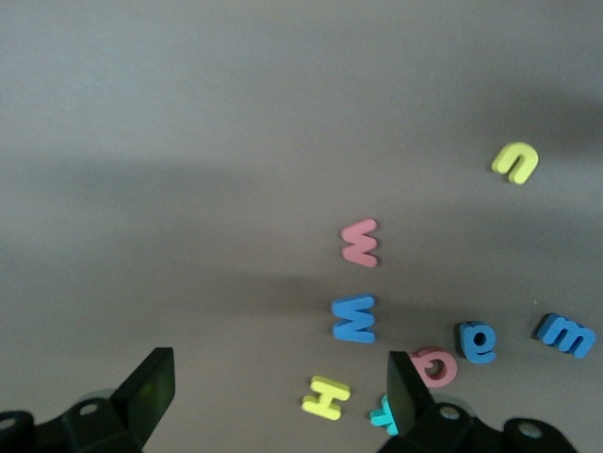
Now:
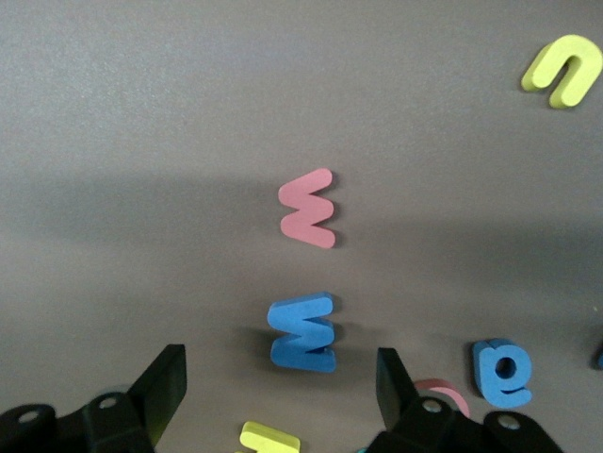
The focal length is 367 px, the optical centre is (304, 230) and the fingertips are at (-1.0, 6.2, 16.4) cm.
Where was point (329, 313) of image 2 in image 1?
[371, 306]
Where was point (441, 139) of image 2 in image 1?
[442, 199]
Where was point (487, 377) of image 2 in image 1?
[468, 345]
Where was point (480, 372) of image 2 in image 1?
[463, 341]
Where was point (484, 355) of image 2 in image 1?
[467, 331]
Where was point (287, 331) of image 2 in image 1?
[344, 317]
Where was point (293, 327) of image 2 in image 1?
[348, 315]
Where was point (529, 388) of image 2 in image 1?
[494, 351]
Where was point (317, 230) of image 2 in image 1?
[365, 256]
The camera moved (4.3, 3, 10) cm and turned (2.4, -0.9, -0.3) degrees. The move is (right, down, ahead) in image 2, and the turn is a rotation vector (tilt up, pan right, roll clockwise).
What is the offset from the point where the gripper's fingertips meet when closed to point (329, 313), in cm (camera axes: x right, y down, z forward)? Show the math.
In image 1: (371, 306)
Lens distortion: small
Without the rotation = (371, 306) rotated by (-2.4, 0.9, 0.3) degrees = (377, 323)
Shift in x = 377 - 329 = 48 px
Pixels from centre = 377 - 304 = 73 px
Depth = (focal length × move right - pixels from centre × move ahead) / shift = (367 × 4.3 - 73 × 10) / 48 = (1578.1 - 730) / 48 = 848.1 / 48 = 17.7 cm
Right of the camera = (x - centre x) × depth / focal length = (329 - 304) × 17.7 / 367 = 1.2 cm
Down from the camera = (y - centre y) × depth / focal length = (313 - 230) × 17.7 / 367 = 4.0 cm
From the fingertips = (right, down, depth) - fingertips = (1.2, 4.0, 17.7) - (-1.0, 6.2, 16.4) = (2.2, -2.2, 1.3) cm
Would closing now pinch that exact spot? no
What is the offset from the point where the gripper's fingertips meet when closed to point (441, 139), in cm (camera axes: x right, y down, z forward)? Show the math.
In image 1: (442, 199)
Lens distortion: small
Without the rotation = (442, 199) rotated by (-2.4, 0.9, 0.3) degrees = (448, 215)
Shift in y = 215 - 139 = 76 px
Pixels from centre = 215 - 230 = -15 px
Depth = (focal length × move down - pixels from centre × move ahead) / shift = (367 × 3 - (-15) × 10) / 76 = (1101 - (-150)) / 76 = 1251 / 76 = 16.5 cm
Right of the camera = (x - centre x) × depth / focal length = (441 - 304) × 16.5 / 367 = 6.2 cm
Down from the camera = (y - centre y) × depth / focal length = (139 - 230) × 16.5 / 367 = -4.1 cm
From the fingertips = (right, down, depth) - fingertips = (6.2, -4.1, 16.5) - (-1.0, 6.2, 16.4) = (7.2, -10.3, 0.1) cm
Would closing now pinch that exact spot? no
